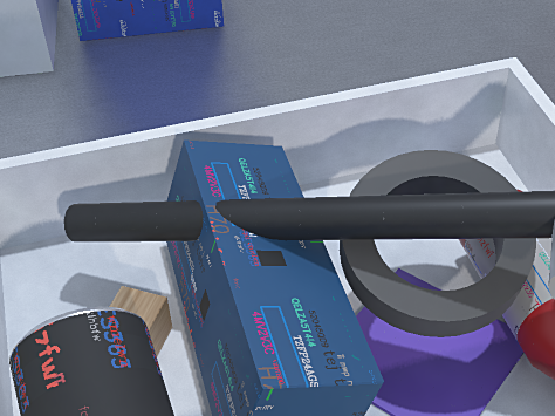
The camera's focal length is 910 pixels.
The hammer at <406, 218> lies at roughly 20 in from the camera.
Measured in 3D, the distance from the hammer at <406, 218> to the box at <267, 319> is 4 in.
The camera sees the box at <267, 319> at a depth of 19 in.
